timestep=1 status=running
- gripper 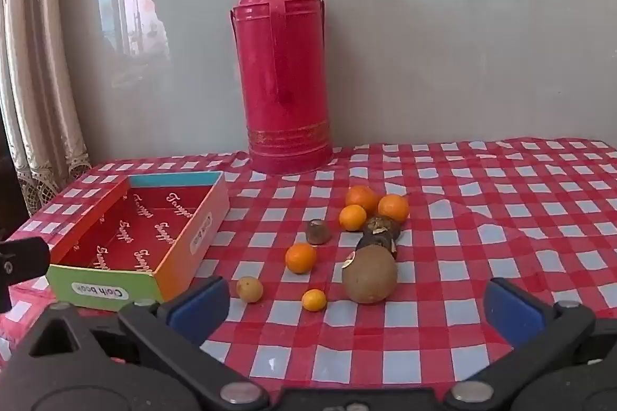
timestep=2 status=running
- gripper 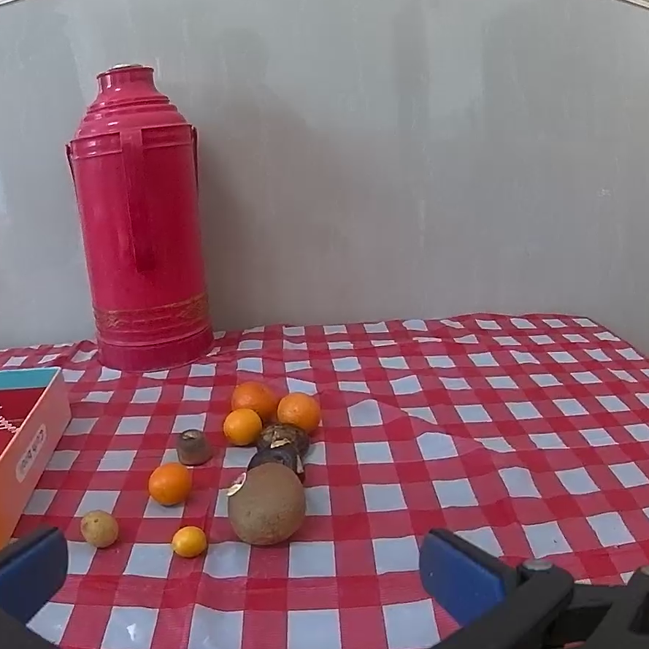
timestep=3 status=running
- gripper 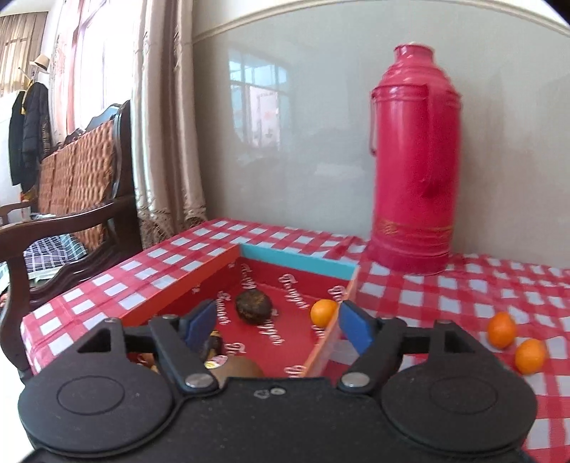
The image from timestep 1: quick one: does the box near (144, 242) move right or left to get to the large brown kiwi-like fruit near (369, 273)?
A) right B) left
A
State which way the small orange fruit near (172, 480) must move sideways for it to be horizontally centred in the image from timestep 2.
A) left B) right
B
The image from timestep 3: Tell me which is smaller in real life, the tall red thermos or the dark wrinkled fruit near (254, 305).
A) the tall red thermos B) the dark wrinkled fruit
B
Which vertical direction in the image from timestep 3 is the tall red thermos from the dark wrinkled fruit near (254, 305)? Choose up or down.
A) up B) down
A
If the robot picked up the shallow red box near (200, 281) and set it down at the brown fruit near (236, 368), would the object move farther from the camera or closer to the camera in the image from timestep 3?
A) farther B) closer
B
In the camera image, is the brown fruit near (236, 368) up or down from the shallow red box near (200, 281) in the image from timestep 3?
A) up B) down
B
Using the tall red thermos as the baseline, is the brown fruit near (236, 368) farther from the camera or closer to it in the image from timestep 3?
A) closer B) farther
A
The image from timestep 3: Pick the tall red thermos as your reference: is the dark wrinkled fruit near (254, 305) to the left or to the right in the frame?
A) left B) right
A
